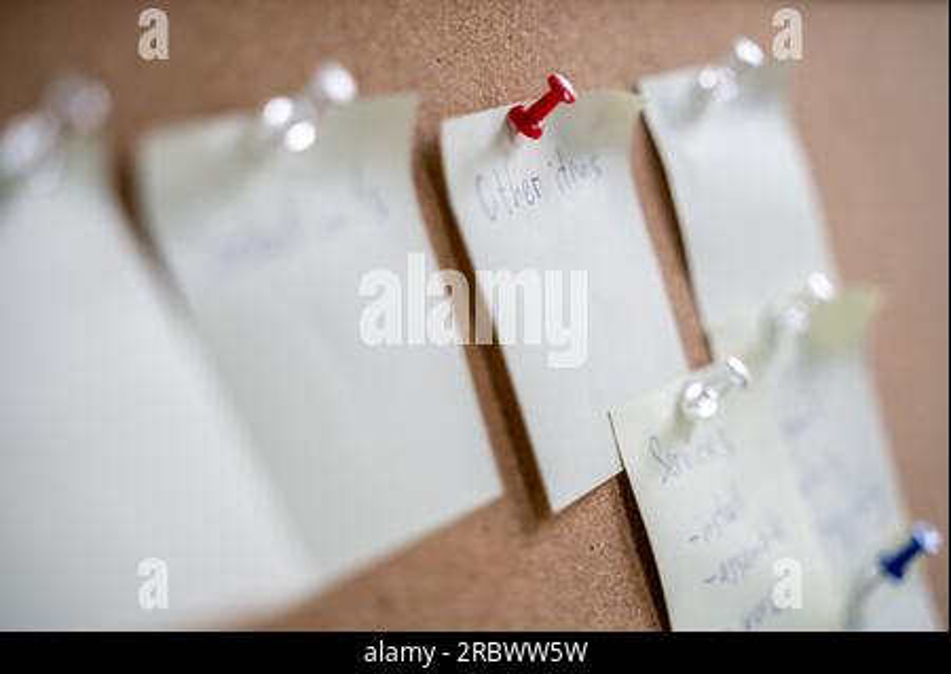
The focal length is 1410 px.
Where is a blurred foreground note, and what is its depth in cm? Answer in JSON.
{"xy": [311, 322], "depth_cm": 20.9}
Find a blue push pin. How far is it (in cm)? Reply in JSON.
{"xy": [890, 569], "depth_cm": 29.7}
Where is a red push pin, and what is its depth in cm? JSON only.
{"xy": [542, 106], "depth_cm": 23.6}
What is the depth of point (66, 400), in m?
0.190
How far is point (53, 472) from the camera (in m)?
0.190
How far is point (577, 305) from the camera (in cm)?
24.5
